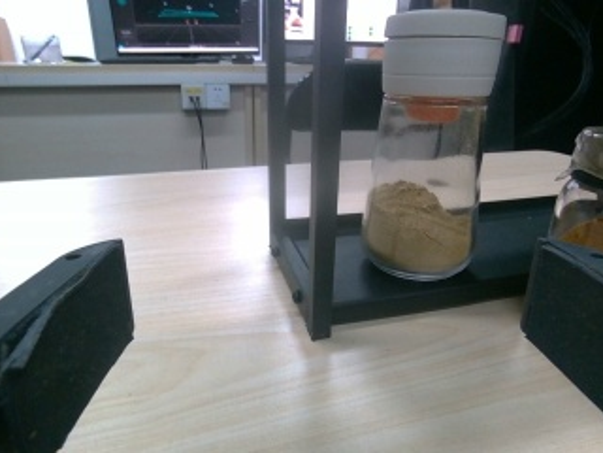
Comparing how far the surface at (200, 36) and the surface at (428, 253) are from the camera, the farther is the surface at (200, 36).
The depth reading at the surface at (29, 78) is 1297 mm.
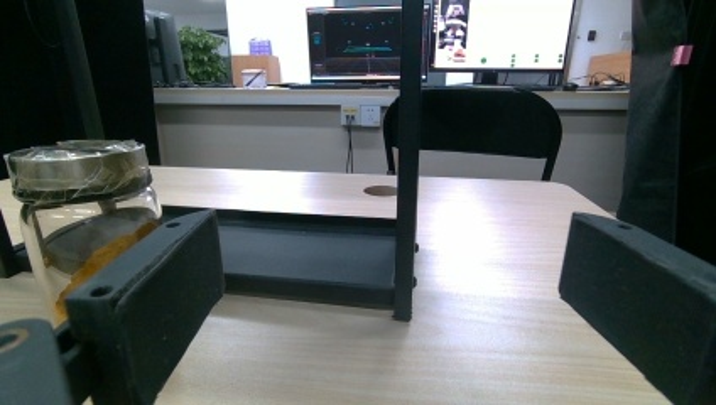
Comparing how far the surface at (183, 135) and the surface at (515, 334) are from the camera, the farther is the surface at (183, 135).
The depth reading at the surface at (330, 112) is 1630 mm.
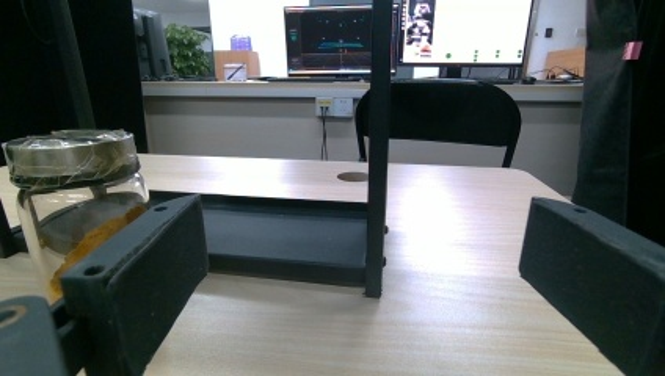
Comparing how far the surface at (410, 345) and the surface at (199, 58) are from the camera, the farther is the surface at (199, 58).
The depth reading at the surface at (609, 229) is 75 mm.
